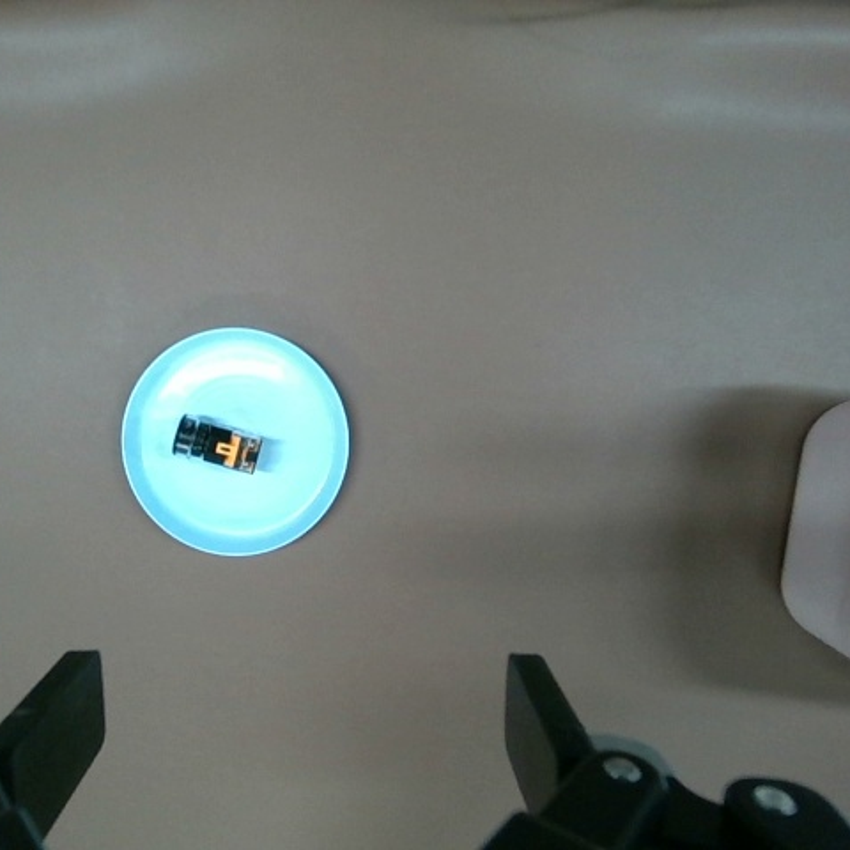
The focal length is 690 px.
> Wrist camera view: which way, up or down, to aim the gripper at the blue plate @ (241,379)?
It has to go up to point at the blue plate @ (241,379).
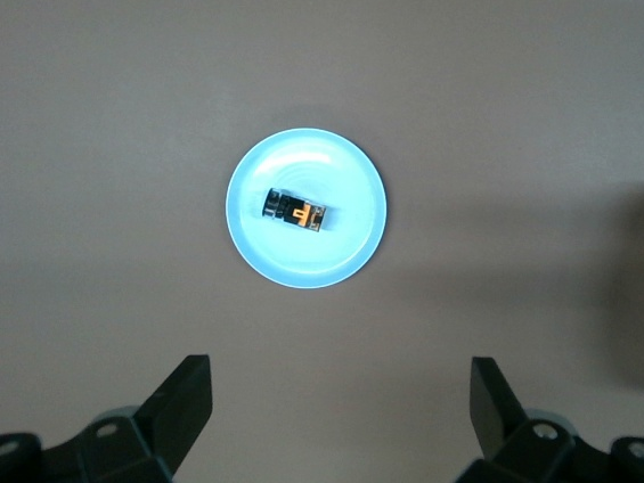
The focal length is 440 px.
> Wrist camera view: which way, up or down, to aim the gripper at the blue plate @ (310,163)?
It has to go up to point at the blue plate @ (310,163).
